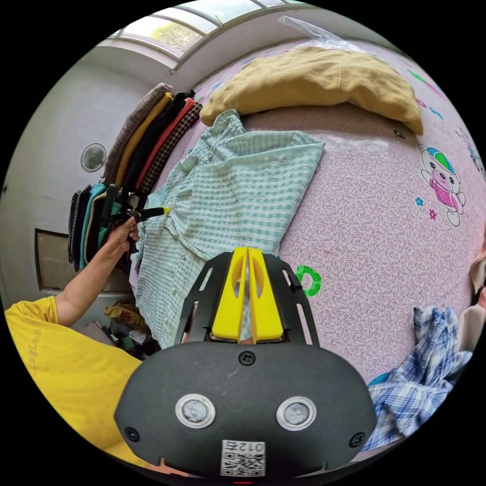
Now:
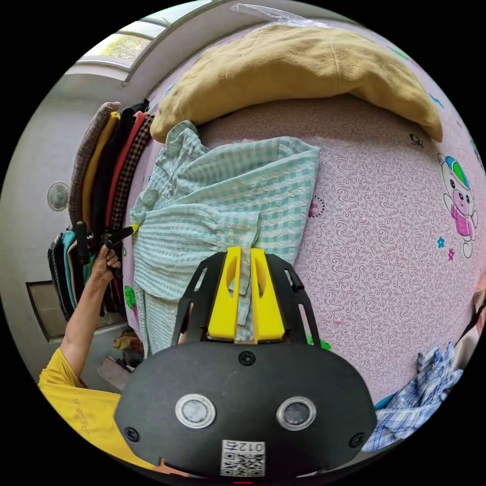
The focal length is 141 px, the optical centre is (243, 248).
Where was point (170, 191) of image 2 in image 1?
[209, 157]
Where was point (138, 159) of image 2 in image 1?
[180, 137]
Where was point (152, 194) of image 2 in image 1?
[192, 160]
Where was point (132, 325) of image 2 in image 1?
[133, 283]
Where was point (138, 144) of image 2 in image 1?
[183, 125]
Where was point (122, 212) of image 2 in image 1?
[155, 179]
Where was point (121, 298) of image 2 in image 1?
[129, 257]
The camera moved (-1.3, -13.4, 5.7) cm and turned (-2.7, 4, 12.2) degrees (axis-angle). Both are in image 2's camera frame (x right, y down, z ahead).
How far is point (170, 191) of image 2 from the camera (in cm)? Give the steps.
Same point in image 1: (209, 157)
Lens distortion: too large to triangulate
Estimated depth ≈ 31.6 cm
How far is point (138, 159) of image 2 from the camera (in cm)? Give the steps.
Same point in image 1: (180, 137)
Lens distortion: too large to triangulate
Estimated depth ≈ 52.6 cm
